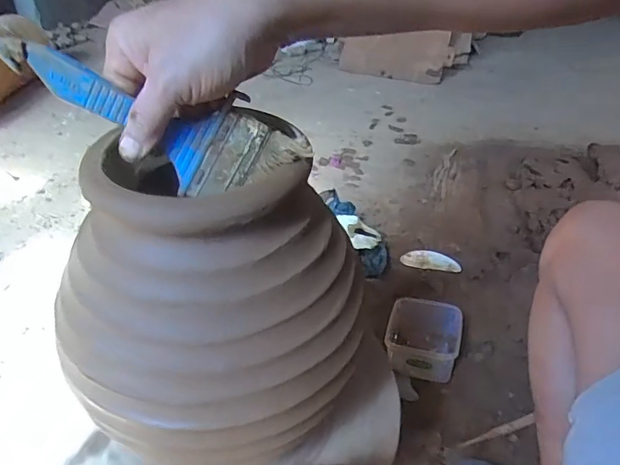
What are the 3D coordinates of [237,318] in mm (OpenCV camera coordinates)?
(-52, 61, 342)

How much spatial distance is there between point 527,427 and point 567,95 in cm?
121.9

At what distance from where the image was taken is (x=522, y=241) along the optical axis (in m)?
1.18

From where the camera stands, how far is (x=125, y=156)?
324 millimetres

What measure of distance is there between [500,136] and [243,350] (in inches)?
61.56

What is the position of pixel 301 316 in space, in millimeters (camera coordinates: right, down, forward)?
(-7, 64, 369)

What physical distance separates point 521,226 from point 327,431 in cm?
88.3

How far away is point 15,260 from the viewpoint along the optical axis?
1153 millimetres

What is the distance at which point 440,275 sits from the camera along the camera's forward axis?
112.4cm

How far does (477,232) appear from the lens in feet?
4.03

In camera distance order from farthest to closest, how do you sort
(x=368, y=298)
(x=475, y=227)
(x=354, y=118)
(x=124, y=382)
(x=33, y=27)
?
1. (x=33, y=27)
2. (x=354, y=118)
3. (x=475, y=227)
4. (x=368, y=298)
5. (x=124, y=382)

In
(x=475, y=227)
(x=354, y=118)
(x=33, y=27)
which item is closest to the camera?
(x=475, y=227)

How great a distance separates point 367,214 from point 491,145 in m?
0.60

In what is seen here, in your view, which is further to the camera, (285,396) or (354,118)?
(354,118)

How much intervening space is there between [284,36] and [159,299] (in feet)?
0.64

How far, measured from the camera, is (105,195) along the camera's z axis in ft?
1.08

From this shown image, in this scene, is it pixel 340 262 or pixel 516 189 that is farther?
pixel 516 189

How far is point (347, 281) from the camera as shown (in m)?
0.41

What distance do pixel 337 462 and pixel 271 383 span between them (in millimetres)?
193

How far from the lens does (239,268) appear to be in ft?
1.13

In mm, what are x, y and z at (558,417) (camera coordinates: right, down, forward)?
(274, 205, 531)

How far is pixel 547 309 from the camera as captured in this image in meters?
0.56

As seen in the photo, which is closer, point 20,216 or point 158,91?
point 158,91
